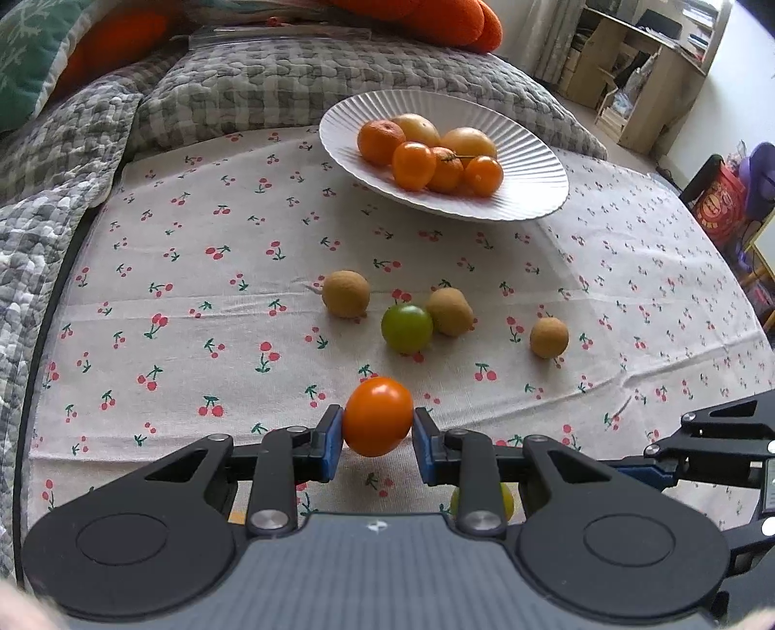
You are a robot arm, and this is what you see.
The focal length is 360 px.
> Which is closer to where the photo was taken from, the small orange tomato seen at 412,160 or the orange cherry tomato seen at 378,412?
The orange cherry tomato is nearer.
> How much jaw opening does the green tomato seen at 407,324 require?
Just about 2.7 cm.
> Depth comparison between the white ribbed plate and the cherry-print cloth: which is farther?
I think the white ribbed plate.
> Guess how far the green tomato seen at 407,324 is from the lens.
Estimated at 18.9 cm.
